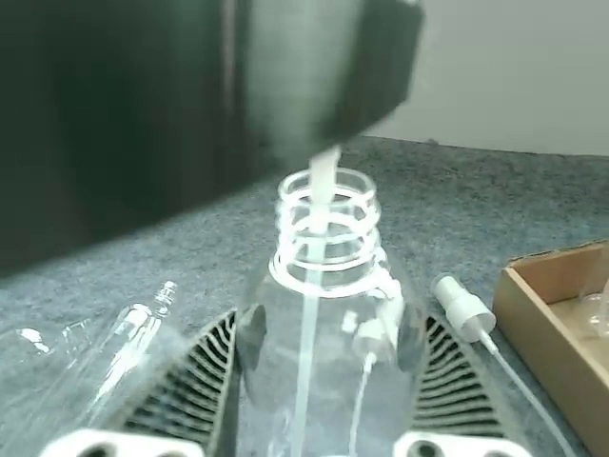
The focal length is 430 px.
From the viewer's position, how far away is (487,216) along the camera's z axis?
0.343 metres

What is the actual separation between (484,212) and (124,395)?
0.285 metres

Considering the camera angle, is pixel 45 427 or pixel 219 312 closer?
pixel 45 427

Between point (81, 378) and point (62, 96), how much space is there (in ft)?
0.710

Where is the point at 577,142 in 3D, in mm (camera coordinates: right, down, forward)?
(248, -82, 409)

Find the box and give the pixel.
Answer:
(561, 315)

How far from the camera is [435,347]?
101 mm

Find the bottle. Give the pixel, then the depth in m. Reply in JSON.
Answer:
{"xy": [125, 344], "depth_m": 0.254}

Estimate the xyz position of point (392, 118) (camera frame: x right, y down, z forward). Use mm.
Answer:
(79, -114, 443)

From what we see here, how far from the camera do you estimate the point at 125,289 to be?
29.0 centimetres

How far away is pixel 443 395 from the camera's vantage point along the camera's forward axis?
89 mm

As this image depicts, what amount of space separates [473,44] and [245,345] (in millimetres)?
376

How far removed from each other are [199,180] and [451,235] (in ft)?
0.892

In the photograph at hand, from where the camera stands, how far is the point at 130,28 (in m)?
0.066

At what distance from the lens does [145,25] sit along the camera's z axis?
67 millimetres

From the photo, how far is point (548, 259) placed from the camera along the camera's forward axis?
0.806 feet

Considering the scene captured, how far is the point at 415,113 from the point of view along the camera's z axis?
43.4 cm

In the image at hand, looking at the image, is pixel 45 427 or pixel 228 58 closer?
pixel 228 58

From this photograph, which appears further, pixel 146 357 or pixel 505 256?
pixel 505 256
